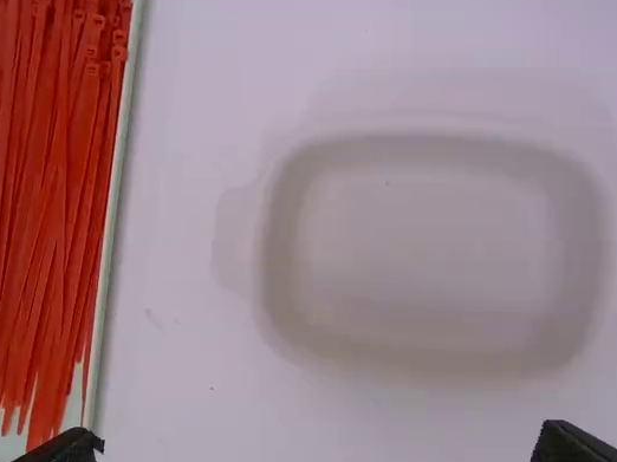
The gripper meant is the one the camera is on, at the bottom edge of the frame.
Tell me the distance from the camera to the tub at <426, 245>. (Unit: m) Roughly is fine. 0.28m
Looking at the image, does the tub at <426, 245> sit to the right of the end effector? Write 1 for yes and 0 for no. 1
